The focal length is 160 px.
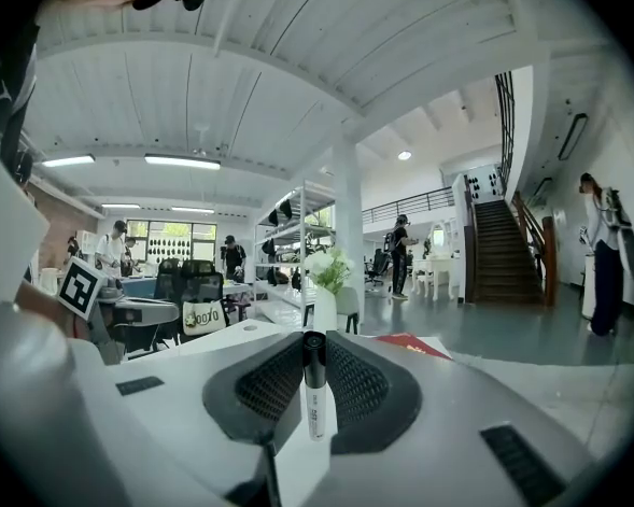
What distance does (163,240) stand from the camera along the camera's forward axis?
3831 millimetres

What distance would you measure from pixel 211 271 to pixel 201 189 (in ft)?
10.442

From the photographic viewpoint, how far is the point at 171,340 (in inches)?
42.54

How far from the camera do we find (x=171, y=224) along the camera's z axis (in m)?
3.963

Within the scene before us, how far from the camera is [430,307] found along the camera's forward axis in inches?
89.21

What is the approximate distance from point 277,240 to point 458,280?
3412mm

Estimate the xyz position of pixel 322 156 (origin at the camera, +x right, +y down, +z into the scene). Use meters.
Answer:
(0.088, -1.503, 2.311)

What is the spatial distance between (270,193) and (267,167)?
123.8 cm

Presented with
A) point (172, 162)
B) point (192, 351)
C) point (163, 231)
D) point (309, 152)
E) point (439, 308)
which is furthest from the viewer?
point (163, 231)

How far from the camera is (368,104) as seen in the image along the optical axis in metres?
1.516

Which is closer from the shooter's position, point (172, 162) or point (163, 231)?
point (172, 162)

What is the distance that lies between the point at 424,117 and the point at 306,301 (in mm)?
7012

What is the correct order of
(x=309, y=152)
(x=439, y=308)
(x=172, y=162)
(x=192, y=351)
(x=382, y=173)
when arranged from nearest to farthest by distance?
(x=192, y=351)
(x=172, y=162)
(x=439, y=308)
(x=309, y=152)
(x=382, y=173)

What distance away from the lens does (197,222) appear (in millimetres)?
4276

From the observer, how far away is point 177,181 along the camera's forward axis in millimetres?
2817

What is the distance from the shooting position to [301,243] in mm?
1673

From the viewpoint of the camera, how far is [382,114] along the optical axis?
1444 millimetres

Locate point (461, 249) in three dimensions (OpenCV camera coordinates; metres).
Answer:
(2.463, -0.070, 2.269)

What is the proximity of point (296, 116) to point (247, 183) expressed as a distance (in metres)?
2.186

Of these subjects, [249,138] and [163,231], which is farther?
[163,231]

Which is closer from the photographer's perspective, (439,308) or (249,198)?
(439,308)

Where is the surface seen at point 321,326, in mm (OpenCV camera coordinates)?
(13, 221, 469)

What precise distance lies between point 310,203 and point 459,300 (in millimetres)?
2914
